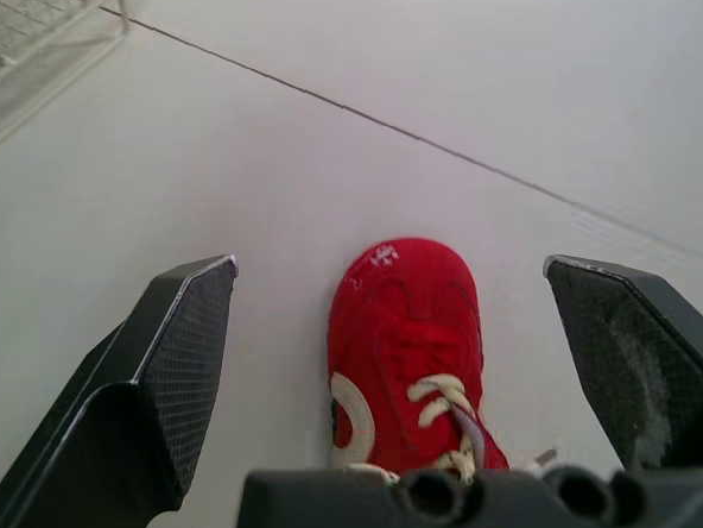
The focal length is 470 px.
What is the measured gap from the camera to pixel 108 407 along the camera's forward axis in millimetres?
59

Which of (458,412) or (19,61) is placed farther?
(19,61)

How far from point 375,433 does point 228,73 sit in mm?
246

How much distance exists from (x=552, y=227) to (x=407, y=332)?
0.161 meters

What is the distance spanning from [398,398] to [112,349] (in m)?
0.127

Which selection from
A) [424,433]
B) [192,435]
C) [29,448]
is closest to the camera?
[29,448]

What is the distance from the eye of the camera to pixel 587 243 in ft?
0.979

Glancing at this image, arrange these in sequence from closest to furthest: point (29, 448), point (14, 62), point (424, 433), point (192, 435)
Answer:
point (29, 448) < point (192, 435) < point (424, 433) < point (14, 62)

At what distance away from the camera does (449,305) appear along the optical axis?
21.5 cm

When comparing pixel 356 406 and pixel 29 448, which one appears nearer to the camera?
pixel 29 448

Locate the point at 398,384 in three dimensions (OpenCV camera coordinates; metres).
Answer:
(0.018, 0.046, 0.176)

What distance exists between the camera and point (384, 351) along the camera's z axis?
0.184 metres

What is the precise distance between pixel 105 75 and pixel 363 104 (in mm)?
164

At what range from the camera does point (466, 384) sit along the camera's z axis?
0.190 metres

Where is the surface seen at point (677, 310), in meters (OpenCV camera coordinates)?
(0.048, 0.007, 0.067)

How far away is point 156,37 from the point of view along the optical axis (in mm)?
298

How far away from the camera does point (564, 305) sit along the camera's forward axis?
94 mm

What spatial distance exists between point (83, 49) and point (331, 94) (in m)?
0.158

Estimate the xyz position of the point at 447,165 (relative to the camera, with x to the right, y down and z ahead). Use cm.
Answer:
(6.3, -6.5, 30.4)

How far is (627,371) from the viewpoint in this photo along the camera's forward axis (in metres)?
0.072

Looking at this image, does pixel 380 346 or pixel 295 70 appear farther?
pixel 295 70

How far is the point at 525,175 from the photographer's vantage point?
1.037 feet

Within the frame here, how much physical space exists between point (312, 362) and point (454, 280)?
7.9cm
